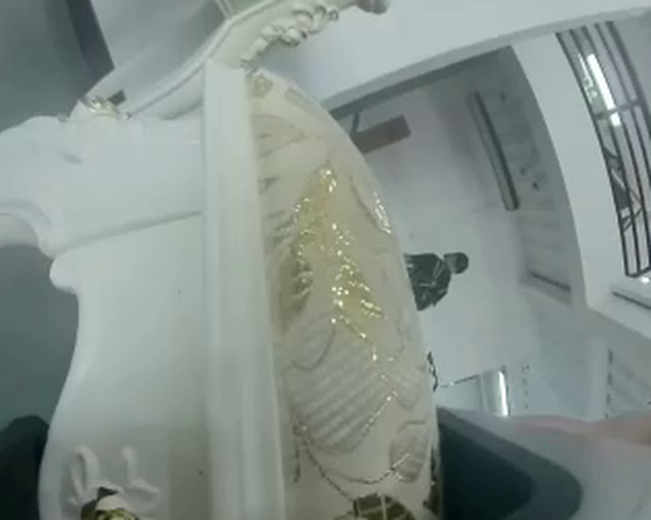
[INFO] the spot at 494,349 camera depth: 433 cm
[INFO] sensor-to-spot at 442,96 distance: 354 cm
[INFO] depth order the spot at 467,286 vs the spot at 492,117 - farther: the spot at 467,286
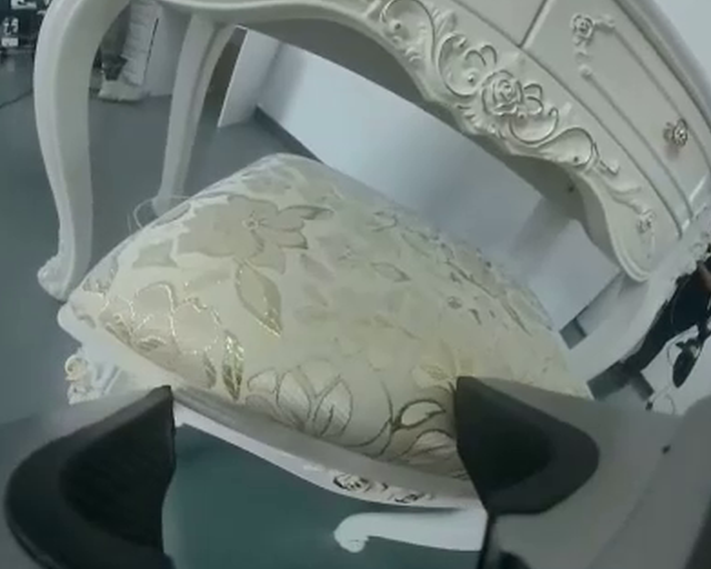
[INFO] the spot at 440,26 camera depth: 18 cm
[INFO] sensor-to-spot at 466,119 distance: 23 cm
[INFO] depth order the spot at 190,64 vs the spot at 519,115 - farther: the spot at 190,64
